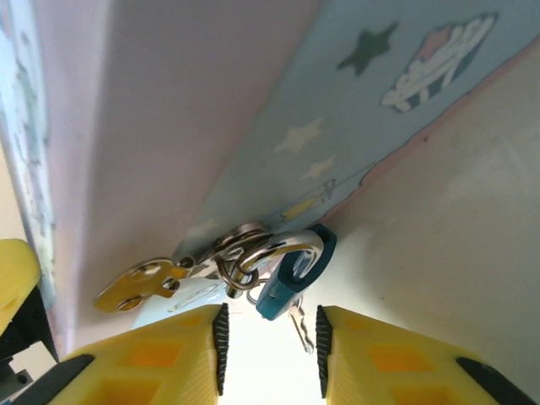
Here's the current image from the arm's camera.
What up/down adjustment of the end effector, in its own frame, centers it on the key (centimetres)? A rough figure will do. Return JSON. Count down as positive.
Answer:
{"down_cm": 3}
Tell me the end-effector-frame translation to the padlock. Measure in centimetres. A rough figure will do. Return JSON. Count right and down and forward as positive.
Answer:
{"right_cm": 0, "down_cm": -1, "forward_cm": 1}
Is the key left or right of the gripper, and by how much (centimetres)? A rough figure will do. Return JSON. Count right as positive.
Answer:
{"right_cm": 1}
